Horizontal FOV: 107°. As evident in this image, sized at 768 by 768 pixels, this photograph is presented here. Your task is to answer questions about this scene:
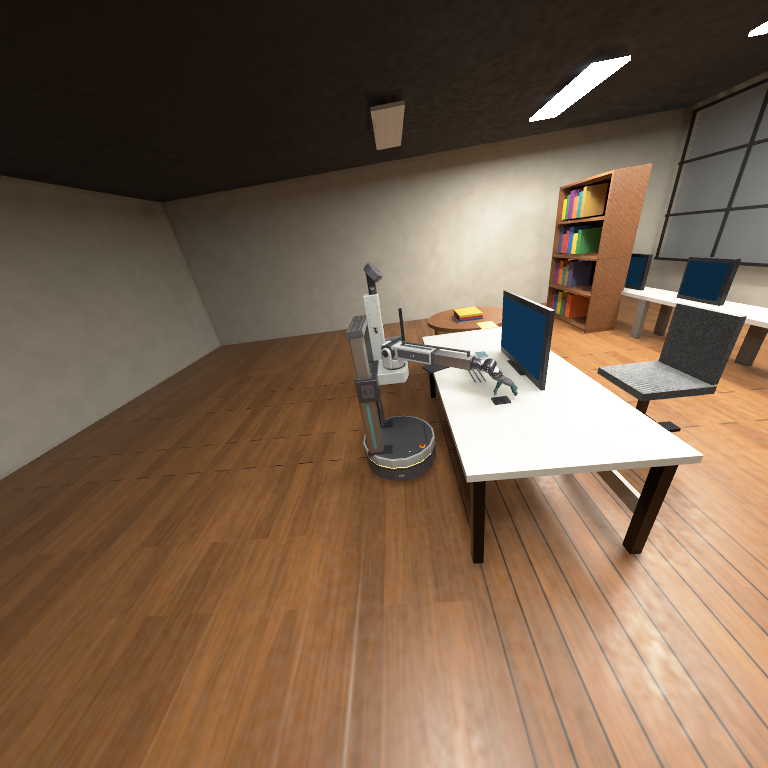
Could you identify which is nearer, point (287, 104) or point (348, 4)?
point (348, 4)

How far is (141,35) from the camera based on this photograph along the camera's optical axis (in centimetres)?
177.5

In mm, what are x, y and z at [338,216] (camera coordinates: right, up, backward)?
(-937, 3449, -5817)

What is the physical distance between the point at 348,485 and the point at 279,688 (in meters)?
1.195

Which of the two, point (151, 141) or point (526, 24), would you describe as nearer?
point (526, 24)

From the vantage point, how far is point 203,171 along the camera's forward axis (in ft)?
14.330

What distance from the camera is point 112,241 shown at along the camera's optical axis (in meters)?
4.686

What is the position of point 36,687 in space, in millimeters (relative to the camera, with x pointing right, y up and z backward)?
(-1744, -1523, -1417)

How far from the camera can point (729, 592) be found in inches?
53.90

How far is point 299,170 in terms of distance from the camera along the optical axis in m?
5.085

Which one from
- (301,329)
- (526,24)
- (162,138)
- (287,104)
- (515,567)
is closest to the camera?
(515,567)

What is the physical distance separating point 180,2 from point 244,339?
19.789 ft

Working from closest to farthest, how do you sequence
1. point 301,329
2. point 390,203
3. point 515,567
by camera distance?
1. point 515,567
2. point 390,203
3. point 301,329

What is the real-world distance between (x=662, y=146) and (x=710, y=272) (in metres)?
4.021

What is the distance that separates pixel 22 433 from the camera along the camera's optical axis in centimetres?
334.3

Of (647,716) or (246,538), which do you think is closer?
(647,716)

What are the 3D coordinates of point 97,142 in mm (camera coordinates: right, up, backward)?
(-3039, 2562, -2997)

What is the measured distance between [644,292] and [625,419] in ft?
12.447

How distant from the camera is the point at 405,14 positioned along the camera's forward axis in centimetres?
193.6

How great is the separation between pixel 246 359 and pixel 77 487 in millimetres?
3382

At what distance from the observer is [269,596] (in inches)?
64.85

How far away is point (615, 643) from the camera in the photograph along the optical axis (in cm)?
126.5

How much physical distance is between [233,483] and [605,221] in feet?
18.023
